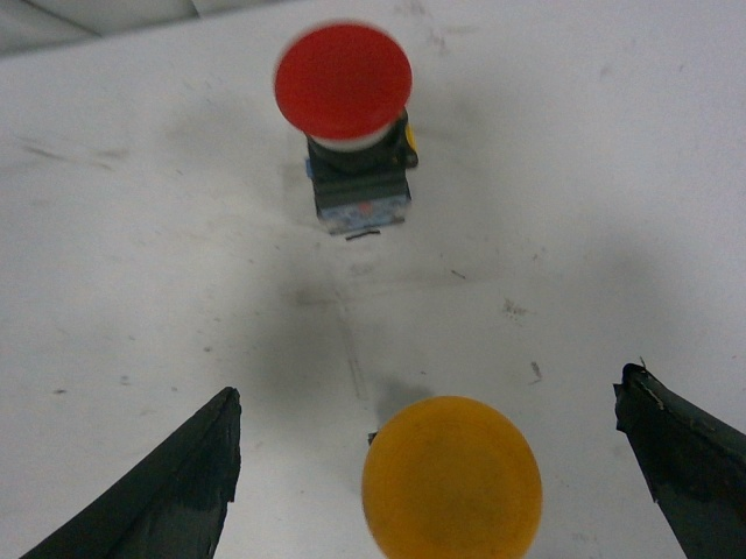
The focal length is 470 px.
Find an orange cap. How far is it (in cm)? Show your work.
Location: (454, 475)
Endpoints: (363, 477), (540, 477)
Size in the image = 540 - 363 = 177 px
Physical size ≈ 3.8 cm
Distance from the camera = focal length * physical size / size in the image = 470 * 3.8 / 177 = 10.1 cm
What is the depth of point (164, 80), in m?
0.22
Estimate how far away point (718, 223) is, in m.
0.19
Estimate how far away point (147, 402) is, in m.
0.18
